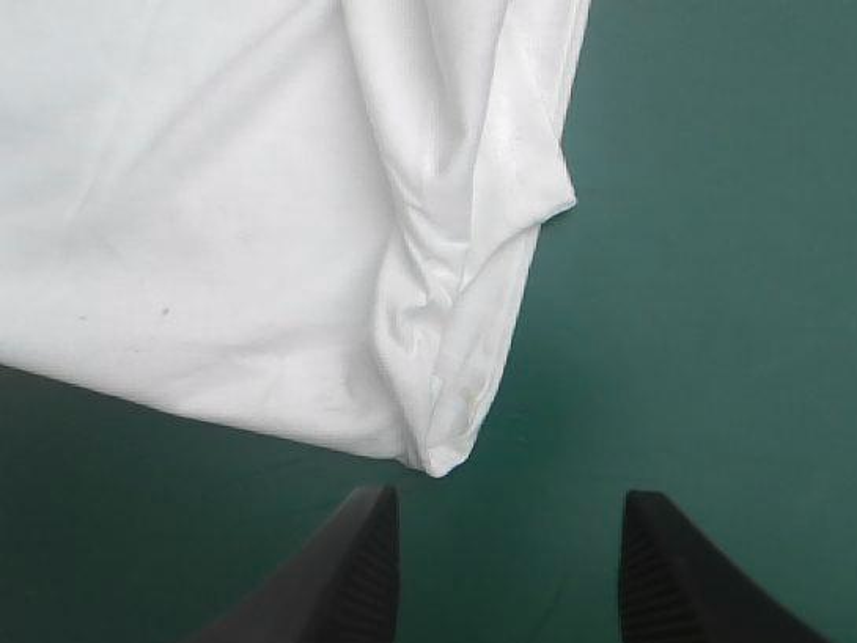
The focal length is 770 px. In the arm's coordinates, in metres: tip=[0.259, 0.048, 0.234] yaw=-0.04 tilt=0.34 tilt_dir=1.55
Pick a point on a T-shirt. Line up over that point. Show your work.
T-shirt: pixel (445, 447)
Spot straight below the gripper: (506, 424)
Offset right in the picture ≈ -0.021 m
Offset up in the picture ≈ -0.008 m
Picture right, in the arm's axes = (cos(yaw), sin(yaw)) = (cos(-0.04), sin(-0.04)) = (0.999, -0.040)
Picture up, in the arm's axes = (-sin(yaw), cos(yaw)) = (0.040, 0.999)
Move = offset right × picture right + offset up × picture up = -0.021 × (0.999, -0.040) + (-0.008) × (0.040, 0.999) = (-0.021, -0.007) m
Goal = tip + move = (0.259, 0.048) + (-0.021, -0.007) = (0.238, 0.041) m
Distance to move = √((-0.021)² + (-0.007)²) = 0.022 m
Lined up before moving (within 0.02 m)? 0.022 ≥ 0.02, so no
